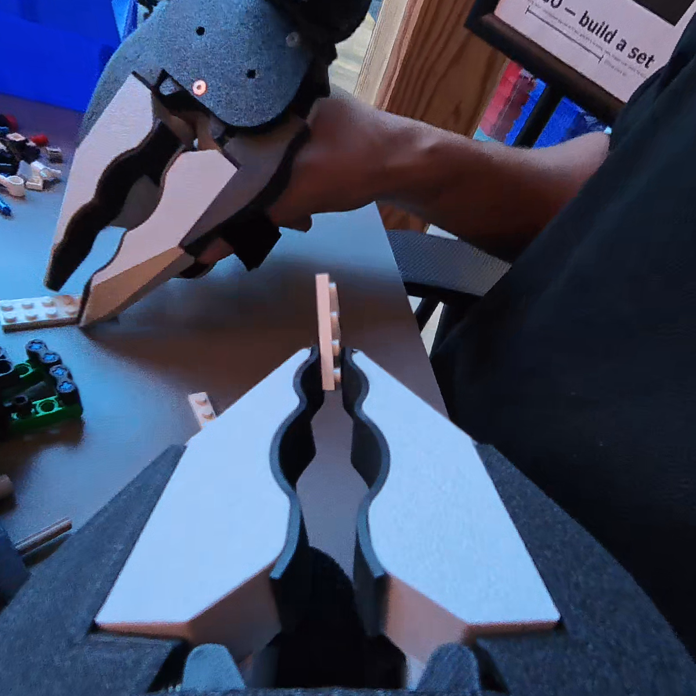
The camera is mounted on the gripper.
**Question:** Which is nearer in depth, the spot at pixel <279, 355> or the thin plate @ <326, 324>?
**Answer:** the thin plate @ <326, 324>

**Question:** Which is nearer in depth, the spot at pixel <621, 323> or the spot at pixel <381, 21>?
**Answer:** the spot at pixel <621, 323>

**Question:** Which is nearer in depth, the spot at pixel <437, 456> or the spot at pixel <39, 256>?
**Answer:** the spot at pixel <437, 456>

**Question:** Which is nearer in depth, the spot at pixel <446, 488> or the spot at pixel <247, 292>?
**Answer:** the spot at pixel <446, 488>

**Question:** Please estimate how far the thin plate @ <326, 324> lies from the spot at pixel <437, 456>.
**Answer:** roughly 52 mm

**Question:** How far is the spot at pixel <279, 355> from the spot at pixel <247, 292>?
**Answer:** roughly 53 mm

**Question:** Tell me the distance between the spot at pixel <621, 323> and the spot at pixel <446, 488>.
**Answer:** roughly 191 mm

